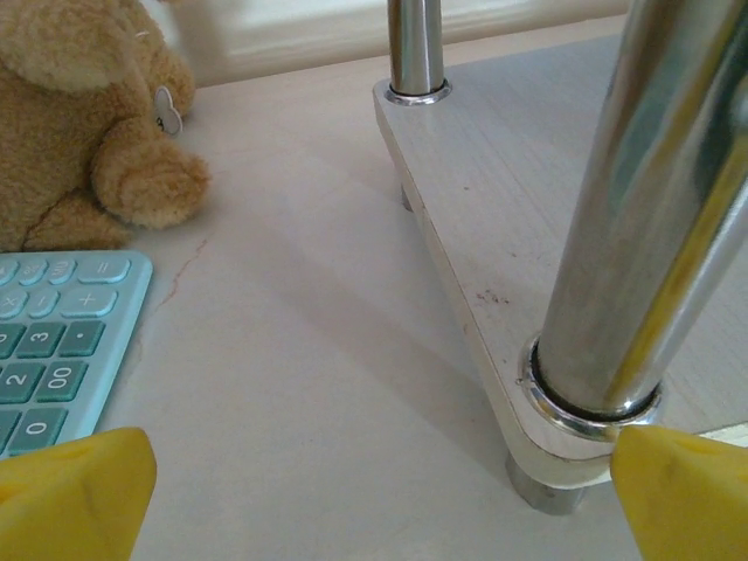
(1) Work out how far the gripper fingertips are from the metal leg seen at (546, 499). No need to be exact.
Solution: Roughly 3 inches.
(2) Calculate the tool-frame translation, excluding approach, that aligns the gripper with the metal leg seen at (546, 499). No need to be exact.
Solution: Right by 2 inches; down by 2 inches.
